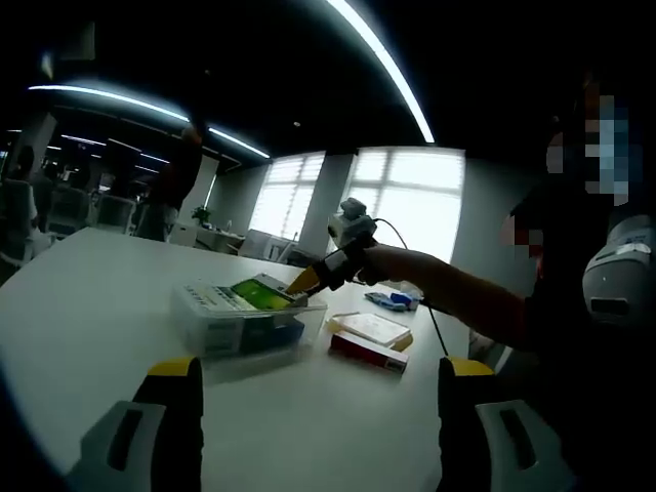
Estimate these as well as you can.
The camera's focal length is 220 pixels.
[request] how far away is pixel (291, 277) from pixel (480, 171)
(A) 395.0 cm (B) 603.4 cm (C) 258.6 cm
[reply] C
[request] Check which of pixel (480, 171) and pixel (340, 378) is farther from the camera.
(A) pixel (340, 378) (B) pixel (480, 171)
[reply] B
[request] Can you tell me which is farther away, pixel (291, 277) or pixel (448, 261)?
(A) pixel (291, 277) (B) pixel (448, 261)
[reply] B
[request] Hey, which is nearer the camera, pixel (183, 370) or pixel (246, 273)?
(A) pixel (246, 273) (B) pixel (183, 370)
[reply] B
